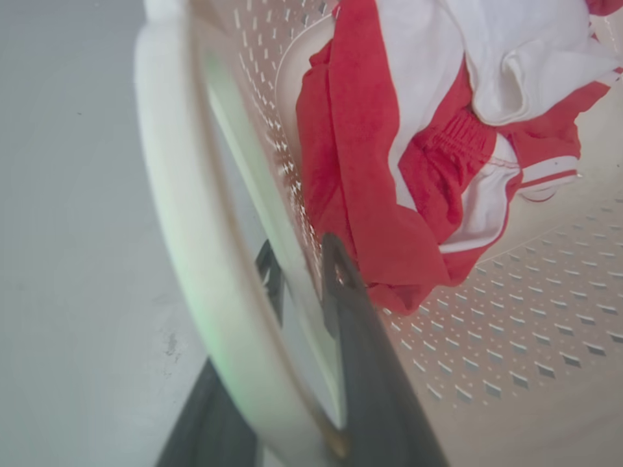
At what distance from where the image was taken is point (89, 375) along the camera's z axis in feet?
1.006

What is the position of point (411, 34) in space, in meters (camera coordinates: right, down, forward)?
(0.050, -0.099, 0.154)

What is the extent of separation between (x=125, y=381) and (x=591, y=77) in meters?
0.442

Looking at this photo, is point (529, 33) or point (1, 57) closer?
point (529, 33)

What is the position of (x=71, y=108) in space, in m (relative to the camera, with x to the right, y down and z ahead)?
(-0.207, -0.108, 0.266)

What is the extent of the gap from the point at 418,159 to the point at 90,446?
409 millimetres

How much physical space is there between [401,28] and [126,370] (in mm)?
359

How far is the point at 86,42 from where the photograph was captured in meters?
0.256

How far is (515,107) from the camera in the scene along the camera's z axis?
174mm

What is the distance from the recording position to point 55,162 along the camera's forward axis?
27.3cm

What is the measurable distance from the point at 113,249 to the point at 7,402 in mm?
200

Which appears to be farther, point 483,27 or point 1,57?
point 1,57

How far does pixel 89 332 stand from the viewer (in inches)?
11.80

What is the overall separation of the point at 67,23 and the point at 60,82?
0.049 meters

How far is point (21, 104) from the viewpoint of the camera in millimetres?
262

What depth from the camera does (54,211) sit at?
0.281 m

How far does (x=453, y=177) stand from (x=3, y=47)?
0.374 m

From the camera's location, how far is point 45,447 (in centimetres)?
31.4

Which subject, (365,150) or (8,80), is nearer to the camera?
(365,150)

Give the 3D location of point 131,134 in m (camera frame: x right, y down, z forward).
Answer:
(-0.156, -0.086, 0.272)

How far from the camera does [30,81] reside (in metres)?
0.259
